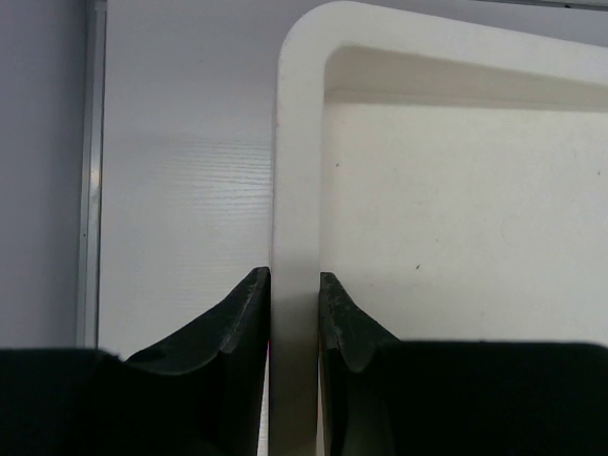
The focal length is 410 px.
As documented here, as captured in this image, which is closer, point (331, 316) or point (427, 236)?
point (331, 316)

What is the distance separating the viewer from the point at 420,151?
16.1 cm

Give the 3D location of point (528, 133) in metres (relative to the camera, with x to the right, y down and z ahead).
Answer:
(0.094, -0.039, 0.170)

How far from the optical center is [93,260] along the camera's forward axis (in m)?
0.39

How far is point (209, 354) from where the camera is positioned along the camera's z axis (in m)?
0.07

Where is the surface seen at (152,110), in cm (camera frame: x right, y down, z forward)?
(-14.4, -11.1, 39.2)

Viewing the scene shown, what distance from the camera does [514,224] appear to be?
0.17 m

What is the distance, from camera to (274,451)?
4.58 inches

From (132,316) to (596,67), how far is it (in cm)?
38.4

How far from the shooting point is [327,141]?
0.15m

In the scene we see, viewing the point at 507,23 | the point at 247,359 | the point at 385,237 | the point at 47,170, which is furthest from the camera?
the point at 507,23

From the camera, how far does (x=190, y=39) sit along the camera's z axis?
0.40m

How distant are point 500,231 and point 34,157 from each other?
37.6 centimetres

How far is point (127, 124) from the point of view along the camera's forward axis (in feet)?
1.28

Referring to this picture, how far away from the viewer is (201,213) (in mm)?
393

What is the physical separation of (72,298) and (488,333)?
0.38m

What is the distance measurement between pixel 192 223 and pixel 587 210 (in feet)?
1.04

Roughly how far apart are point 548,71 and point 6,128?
0.37 m

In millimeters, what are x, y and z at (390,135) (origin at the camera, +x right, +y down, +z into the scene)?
(33, -36, 159)

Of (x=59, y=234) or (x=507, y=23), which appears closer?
(x=59, y=234)

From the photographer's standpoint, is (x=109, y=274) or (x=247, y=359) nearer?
(x=247, y=359)

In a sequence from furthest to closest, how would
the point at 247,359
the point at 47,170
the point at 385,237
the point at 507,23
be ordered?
1. the point at 507,23
2. the point at 47,170
3. the point at 385,237
4. the point at 247,359

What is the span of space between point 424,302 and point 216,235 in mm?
268
